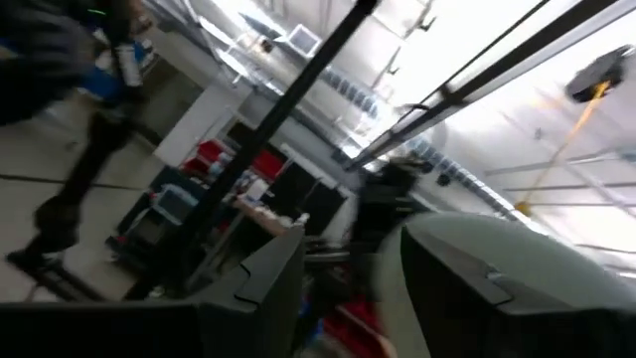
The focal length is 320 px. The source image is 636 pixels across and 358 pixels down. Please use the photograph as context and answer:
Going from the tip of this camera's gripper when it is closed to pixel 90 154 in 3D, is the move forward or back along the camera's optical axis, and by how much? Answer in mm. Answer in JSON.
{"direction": "forward", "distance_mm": 521}

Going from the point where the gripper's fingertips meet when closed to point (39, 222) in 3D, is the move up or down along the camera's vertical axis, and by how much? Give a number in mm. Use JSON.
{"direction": "down", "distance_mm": 73}

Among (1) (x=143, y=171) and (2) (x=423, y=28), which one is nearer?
(2) (x=423, y=28)

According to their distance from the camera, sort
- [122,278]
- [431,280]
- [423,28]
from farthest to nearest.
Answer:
[423,28] > [122,278] > [431,280]

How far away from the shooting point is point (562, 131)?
9.176 feet

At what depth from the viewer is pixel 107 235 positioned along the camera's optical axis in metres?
2.850

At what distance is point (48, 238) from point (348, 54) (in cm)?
374.0

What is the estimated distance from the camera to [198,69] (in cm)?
520.6

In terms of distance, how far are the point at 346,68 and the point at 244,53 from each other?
1772 mm

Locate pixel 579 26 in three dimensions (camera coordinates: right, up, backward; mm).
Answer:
(930, 554, -1137)

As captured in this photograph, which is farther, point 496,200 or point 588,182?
point 496,200

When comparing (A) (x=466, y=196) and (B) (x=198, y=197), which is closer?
(B) (x=198, y=197)

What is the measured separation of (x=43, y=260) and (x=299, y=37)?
3.887 metres

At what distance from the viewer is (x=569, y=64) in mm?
2202

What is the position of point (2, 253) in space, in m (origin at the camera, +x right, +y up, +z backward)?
(-1.884, -0.425, -1.895)

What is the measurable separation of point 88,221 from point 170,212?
98.8 cm

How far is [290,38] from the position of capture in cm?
405.1

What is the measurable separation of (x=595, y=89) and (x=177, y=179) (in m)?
2.881

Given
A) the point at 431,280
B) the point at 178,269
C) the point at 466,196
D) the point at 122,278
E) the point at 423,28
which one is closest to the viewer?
the point at 431,280

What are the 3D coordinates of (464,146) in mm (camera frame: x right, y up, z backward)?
(1859, 445, -4105)

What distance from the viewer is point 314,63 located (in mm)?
784

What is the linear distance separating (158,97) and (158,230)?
3379mm

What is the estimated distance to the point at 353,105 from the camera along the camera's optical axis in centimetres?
444.1

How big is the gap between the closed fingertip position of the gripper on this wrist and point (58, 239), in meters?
0.875

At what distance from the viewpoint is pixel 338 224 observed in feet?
15.144

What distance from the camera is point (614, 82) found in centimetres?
185.1

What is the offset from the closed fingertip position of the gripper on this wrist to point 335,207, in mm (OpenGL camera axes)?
(218, -357, -4558)
